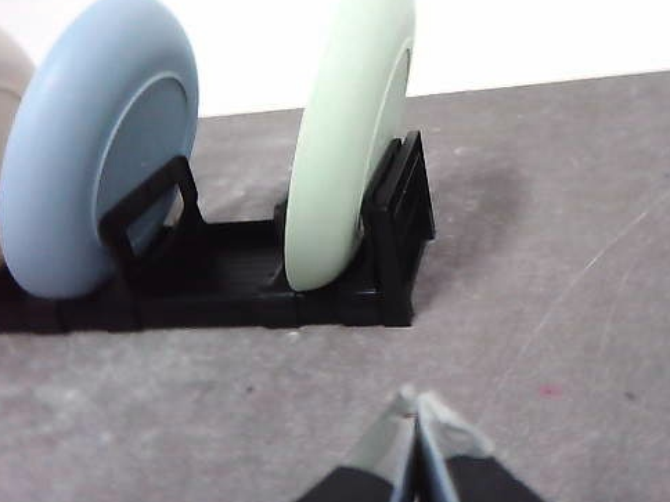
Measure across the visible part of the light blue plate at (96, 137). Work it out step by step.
Actual size: about 18.0 cm
Edge pixels: (11, 272), (174, 18)
Size in pixels = sqrt((174 - 11)^2 + (272 - 18)^2) = 302 px
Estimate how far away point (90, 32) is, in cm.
31.8
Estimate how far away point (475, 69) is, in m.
0.74
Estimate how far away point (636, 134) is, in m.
0.56
